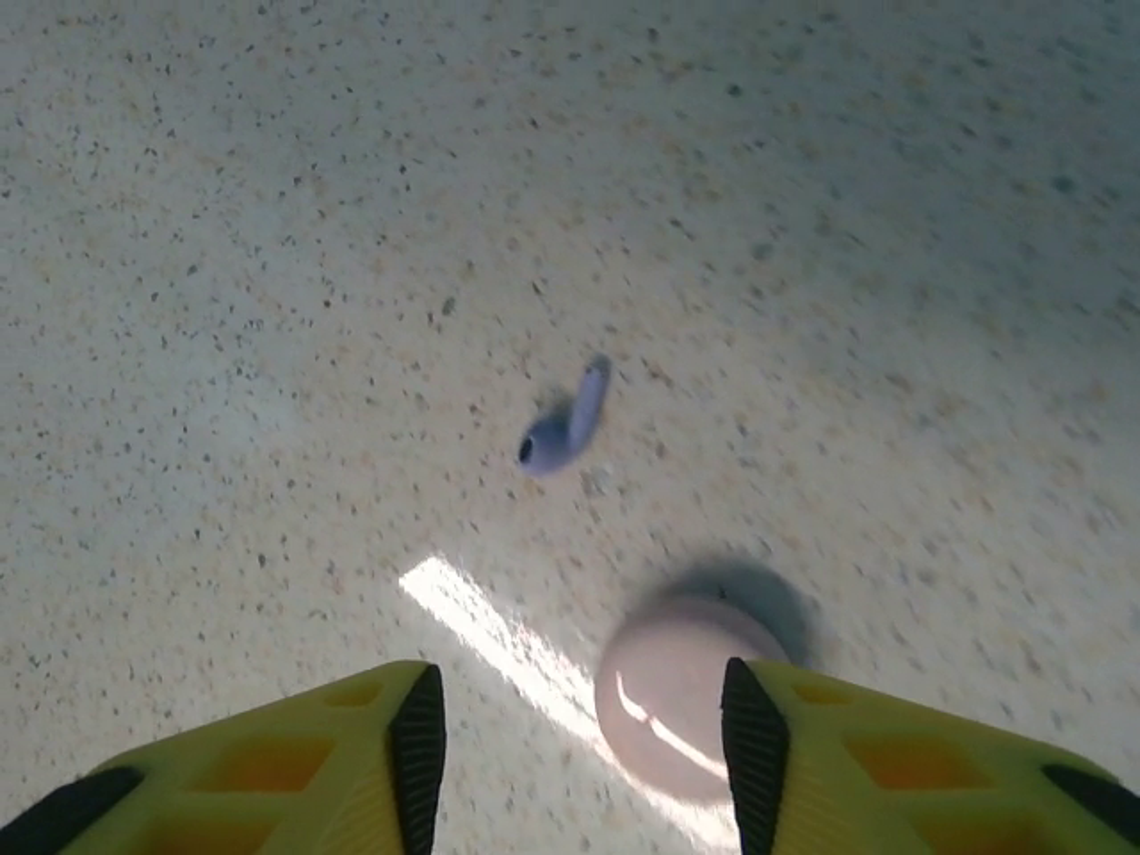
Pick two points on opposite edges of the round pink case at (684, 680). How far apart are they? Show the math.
Real size ≈ 4.8 cm
Edge pixels: (642, 781), (720, 598)
Size in pixels = √((720 - 642)² + (781 - 598)²) = 199 px
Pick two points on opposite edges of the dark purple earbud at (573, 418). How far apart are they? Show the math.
Real size ≈ 3.1 cm
Edge pixels: (525, 469), (608, 384)
Size in pixels = √((608 - 525)² + (469 - 384)²) = 119 px
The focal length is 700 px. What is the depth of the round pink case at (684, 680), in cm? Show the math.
Distance = focal length · real size / size in pixels = 700 · 4.8 / 199 = 16.9 cm
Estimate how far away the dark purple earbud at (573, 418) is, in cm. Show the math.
Distance = focal length · real size / size in pixels = 700 · 3.1 / 119 = 18.2 cm
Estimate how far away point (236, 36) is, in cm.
21.3
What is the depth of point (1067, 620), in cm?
15.2
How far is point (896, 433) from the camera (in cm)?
16.1
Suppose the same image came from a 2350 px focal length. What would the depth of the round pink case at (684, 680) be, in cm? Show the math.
Distance = focal length · real size / size in pixels = 2350 · 4.8 / 199 = 56.7 cm
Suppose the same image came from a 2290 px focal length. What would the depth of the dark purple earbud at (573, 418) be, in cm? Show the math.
Distance = focal length · real size / size in pixels = 2290 · 3.1 / 119 = 59.7 cm
